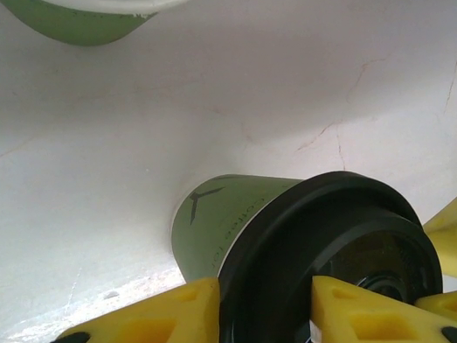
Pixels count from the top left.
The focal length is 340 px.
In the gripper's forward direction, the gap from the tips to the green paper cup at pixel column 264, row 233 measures 10 mm.
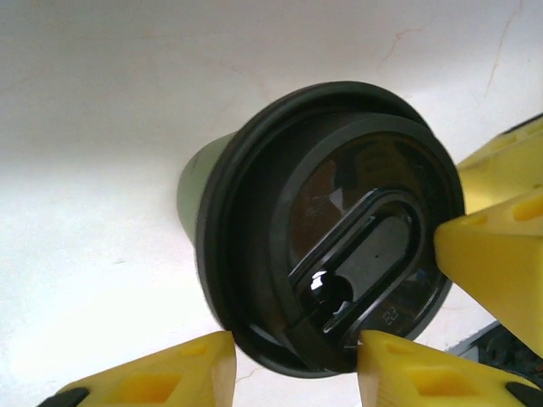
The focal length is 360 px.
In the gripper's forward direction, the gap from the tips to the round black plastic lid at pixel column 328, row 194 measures 14 mm.
